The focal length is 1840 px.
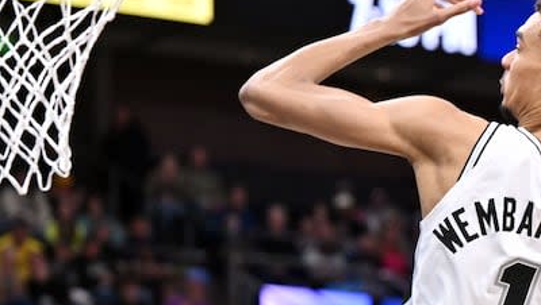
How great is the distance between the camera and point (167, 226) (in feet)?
51.7

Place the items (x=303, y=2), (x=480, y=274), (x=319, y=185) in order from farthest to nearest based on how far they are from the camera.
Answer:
1. (x=319, y=185)
2. (x=303, y=2)
3. (x=480, y=274)

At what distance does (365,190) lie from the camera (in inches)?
873

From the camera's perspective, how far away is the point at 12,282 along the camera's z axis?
42.8 ft

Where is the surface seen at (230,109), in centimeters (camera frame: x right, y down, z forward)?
(-48, -51, 2200)

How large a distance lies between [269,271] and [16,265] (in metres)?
2.42

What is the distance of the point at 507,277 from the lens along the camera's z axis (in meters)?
3.67

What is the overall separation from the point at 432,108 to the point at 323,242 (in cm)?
1215

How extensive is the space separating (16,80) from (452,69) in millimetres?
12692

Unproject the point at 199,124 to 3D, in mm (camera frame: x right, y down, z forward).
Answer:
(-838, -328, 21822)

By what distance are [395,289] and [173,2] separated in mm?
3282

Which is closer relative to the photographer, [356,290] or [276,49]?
[356,290]

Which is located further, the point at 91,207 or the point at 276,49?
the point at 276,49

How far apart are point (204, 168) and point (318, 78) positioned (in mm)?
14514

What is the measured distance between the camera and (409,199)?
74.3 ft

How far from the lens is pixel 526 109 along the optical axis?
12.5 ft

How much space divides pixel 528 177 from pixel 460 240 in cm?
19

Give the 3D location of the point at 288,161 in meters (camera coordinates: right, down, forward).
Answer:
(0.22, 0.11, 22.09)

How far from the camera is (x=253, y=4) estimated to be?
1684cm

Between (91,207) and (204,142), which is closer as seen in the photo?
(91,207)

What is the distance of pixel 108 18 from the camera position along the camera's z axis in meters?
5.51

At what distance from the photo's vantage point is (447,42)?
17096mm

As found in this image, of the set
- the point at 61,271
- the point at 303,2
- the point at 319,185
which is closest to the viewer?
the point at 61,271
